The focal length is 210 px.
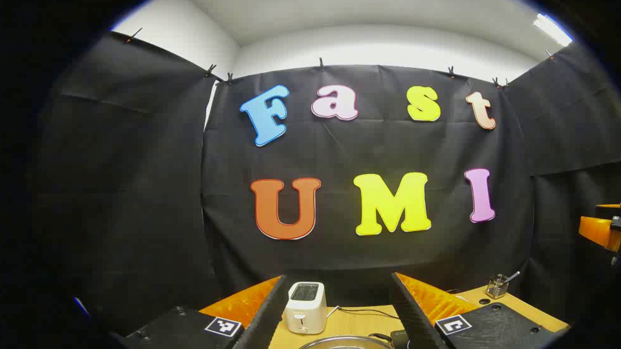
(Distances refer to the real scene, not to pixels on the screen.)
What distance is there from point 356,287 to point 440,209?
526 millimetres

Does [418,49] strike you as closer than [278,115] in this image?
No

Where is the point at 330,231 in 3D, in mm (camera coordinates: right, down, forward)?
(77, 256, 766)

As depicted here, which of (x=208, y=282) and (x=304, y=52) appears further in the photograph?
(x=304, y=52)

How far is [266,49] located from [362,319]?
1944 mm

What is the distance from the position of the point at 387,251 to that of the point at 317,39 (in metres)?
1.659

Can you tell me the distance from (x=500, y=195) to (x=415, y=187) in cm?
46.0

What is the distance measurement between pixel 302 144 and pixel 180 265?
775 mm

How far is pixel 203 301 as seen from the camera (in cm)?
61.4

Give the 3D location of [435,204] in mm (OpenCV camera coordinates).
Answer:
(527, 137, 728)

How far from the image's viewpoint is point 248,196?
83.4 cm

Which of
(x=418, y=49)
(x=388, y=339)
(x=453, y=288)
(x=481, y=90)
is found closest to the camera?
(x=388, y=339)

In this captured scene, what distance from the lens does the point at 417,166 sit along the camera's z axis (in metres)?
0.767

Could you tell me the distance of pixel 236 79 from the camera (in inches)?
37.92

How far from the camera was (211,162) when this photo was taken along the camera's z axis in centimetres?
88.7

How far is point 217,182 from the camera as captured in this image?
2.838ft

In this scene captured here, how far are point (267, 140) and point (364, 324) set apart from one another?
2.964 ft

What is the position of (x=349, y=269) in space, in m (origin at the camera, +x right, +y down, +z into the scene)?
(0.150, 0.441, 0.725)

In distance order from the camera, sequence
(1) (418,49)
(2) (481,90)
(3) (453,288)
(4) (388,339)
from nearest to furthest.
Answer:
(4) (388,339) < (3) (453,288) < (2) (481,90) < (1) (418,49)

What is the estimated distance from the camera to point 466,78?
0.820 m

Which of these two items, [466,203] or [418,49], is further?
[418,49]

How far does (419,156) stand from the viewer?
773mm

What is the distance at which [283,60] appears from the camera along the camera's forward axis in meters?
1.209
